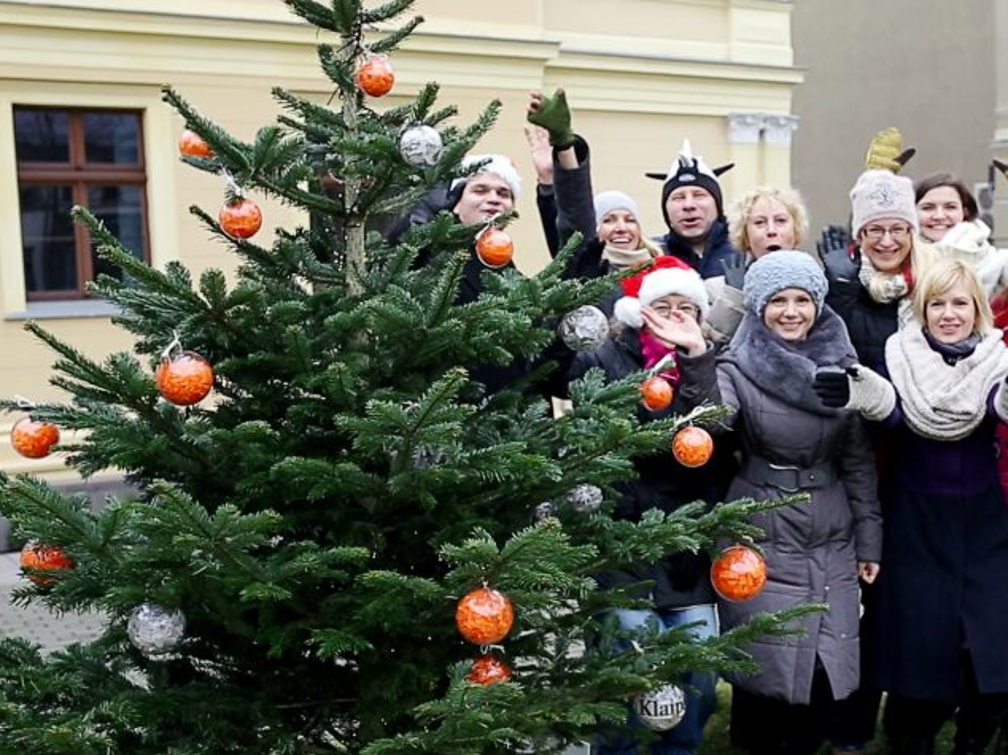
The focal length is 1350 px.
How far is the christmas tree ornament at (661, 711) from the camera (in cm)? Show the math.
Edges: (634, 707), (687, 707)
True span ≈ 15.2 cm
Span in pixels = 687 - 634 = 53 px
Depth = focal length · true span / span in pixels = 1350 · 15.2 / 53 = 387.2 cm
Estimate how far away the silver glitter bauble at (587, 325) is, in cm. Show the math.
Edges: (559, 328), (609, 328)
True span ≈ 13.7 cm
Span in pixels = 609 - 559 = 50 px
Depth = focal length · true span / span in pixels = 1350 · 13.7 / 50 = 369.9 cm
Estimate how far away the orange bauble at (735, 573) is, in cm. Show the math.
Edges: (738, 545), (738, 601)
True span ≈ 14.7 cm
Span in pixels = 601 - 545 = 56 px
Depth = focal length · true span / span in pixels = 1350 · 14.7 / 56 = 354.4 cm
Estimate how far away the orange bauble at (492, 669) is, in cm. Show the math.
Edges: (467, 674), (511, 674)
True span ≈ 10.0 cm
Span in pixels = 511 - 467 = 44 px
Depth = focal length · true span / span in pixels = 1350 · 10.0 / 44 = 306.8 cm
